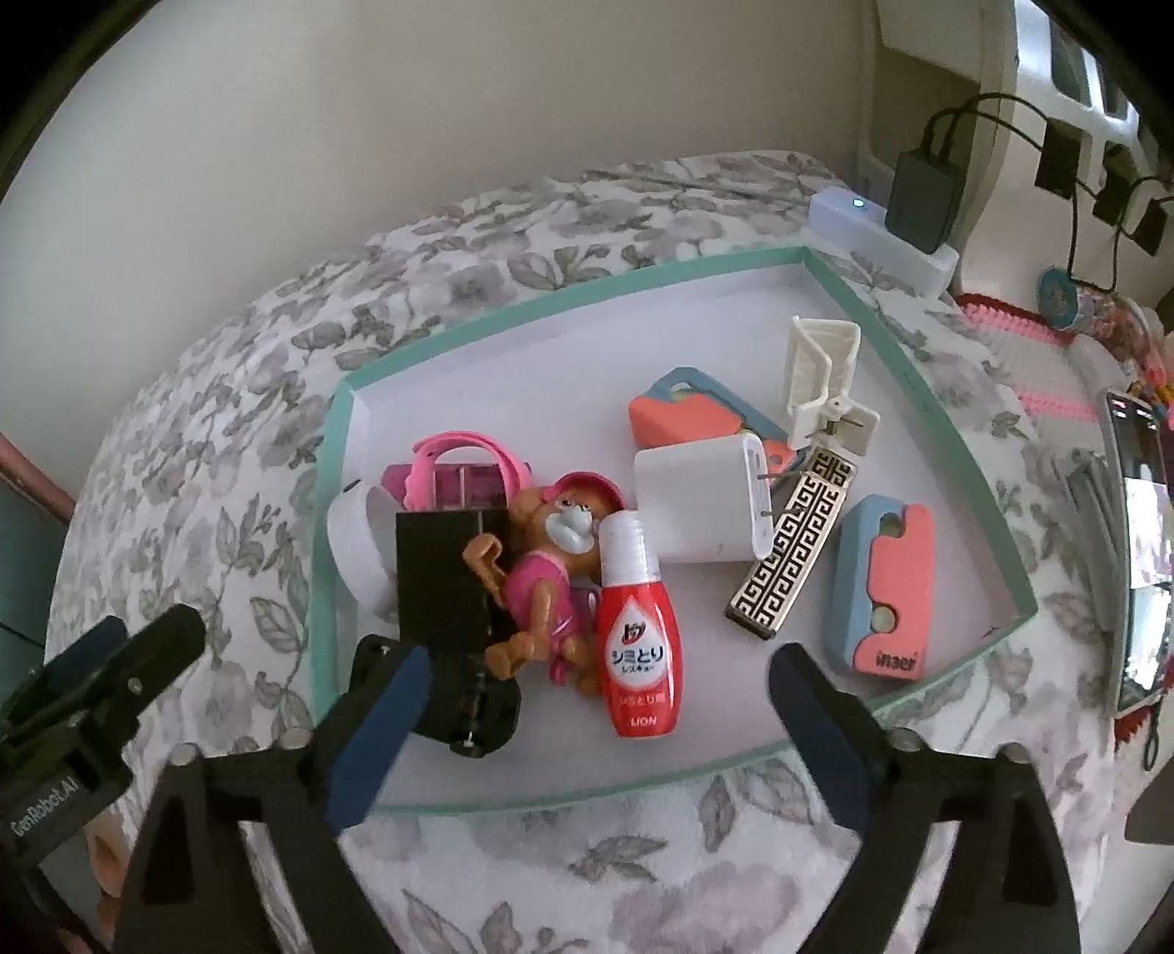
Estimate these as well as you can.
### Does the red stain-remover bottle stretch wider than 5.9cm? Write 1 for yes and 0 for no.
0

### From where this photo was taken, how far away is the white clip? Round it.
15cm.

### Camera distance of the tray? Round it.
23cm.

